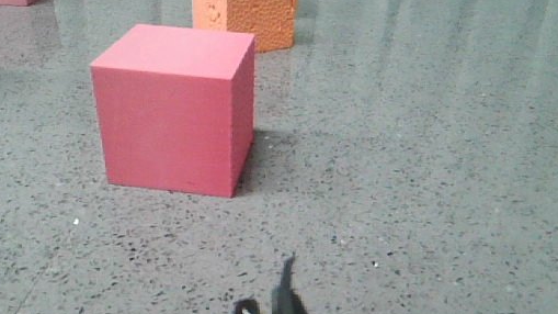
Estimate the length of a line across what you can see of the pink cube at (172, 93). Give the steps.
Real span ≈ 8.1 cm
Endpoints: (164, 187), (178, 28)
Span in pixels = sqrt((178 - 164)^2 + (187 - 28)^2) = 160 px
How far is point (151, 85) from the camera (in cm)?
23.1
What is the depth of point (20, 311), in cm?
19.4
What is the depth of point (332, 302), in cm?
20.1
